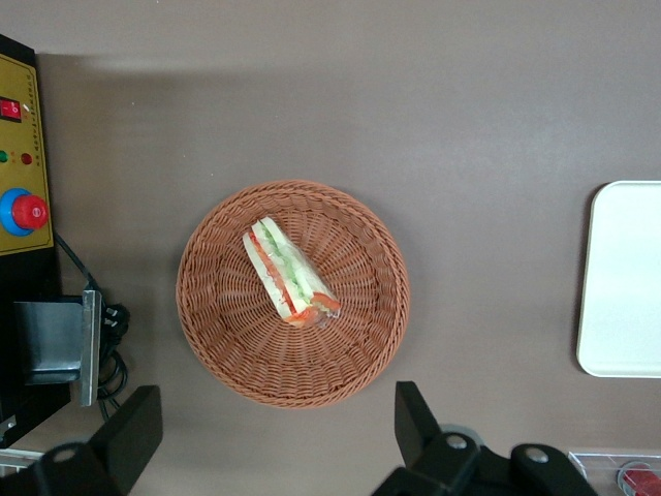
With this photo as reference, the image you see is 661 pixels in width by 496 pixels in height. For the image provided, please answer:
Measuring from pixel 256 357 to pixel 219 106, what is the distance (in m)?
0.341

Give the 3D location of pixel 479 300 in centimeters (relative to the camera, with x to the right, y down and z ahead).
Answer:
(20.1, 6.4, 54.8)

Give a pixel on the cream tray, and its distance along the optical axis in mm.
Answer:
[624,279], 532 mm

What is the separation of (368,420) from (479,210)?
13.19 inches

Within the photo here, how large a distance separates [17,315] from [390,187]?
0.498m

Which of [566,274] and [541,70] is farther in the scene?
[566,274]

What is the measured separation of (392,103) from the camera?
51.6cm

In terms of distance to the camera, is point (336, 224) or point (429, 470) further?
point (336, 224)

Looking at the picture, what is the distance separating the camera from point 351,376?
1.722 ft

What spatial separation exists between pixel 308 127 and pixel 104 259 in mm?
340

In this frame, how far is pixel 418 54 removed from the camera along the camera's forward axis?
0.506 meters

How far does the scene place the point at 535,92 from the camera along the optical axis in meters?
0.506

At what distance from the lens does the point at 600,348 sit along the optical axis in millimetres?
547

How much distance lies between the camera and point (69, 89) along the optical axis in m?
0.531

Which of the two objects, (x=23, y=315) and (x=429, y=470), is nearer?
(x=429, y=470)

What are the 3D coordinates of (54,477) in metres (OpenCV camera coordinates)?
(-0.061, 0.049, 0.088)

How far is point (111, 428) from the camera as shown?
0.363ft

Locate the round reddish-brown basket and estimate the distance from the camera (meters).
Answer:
[217, 341], 0.539 meters

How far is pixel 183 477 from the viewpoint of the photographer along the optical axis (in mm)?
607

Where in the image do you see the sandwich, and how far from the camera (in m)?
[290, 275], 0.445 m
